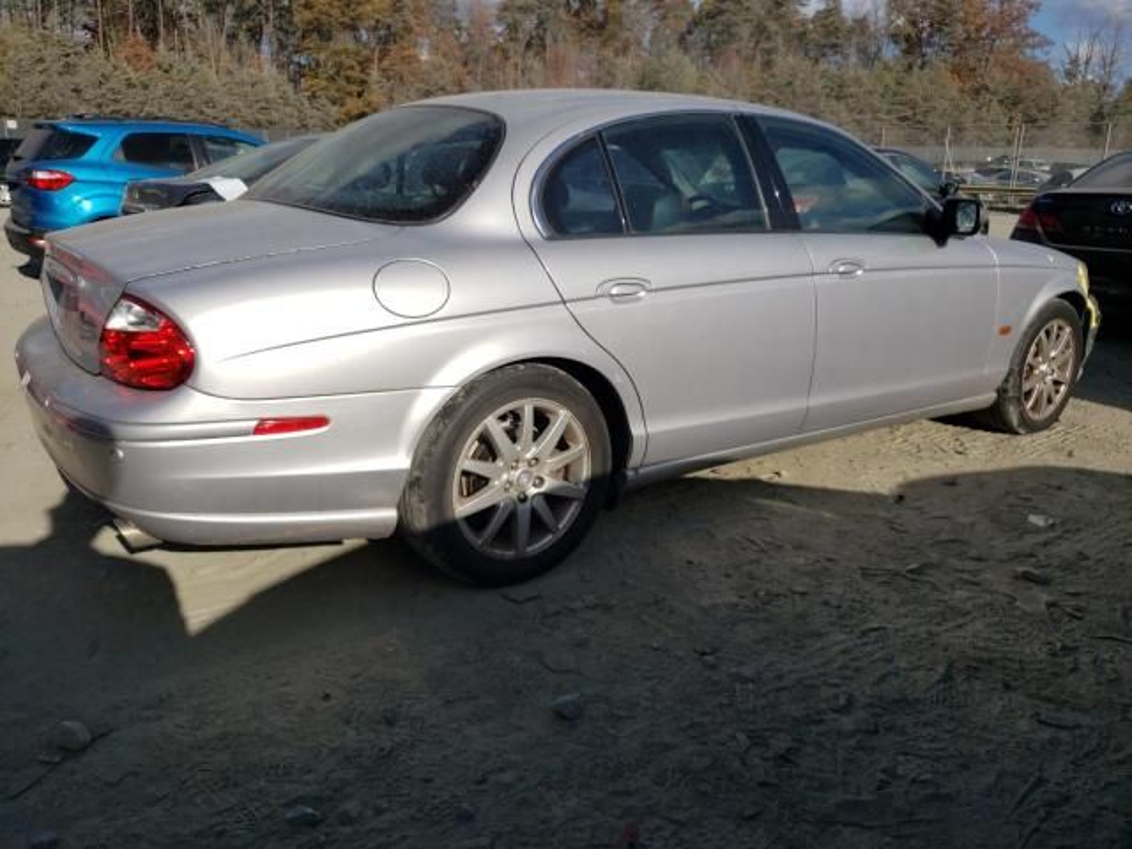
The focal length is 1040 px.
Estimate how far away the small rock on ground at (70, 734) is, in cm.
260.5
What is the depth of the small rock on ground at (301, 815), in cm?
232.8
